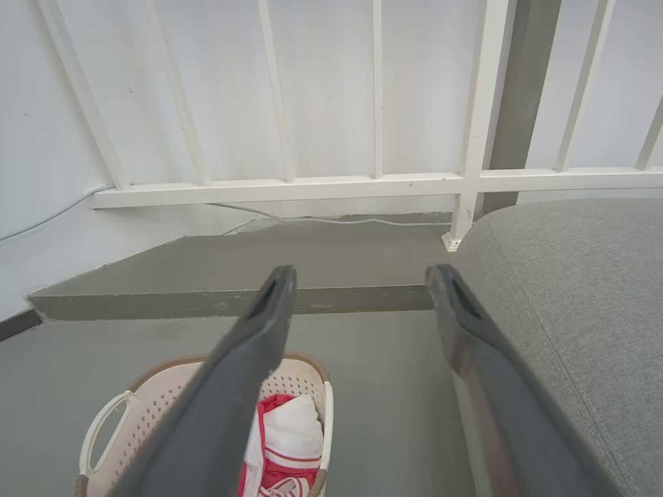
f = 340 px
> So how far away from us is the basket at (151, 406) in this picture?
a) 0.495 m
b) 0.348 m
a
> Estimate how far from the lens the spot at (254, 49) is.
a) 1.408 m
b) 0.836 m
b
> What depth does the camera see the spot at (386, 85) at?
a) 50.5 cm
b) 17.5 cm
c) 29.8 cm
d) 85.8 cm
d
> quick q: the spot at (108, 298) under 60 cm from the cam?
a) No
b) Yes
a
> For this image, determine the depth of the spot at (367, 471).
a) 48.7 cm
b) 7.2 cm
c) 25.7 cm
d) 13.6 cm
a
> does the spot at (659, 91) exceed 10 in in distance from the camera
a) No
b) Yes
b
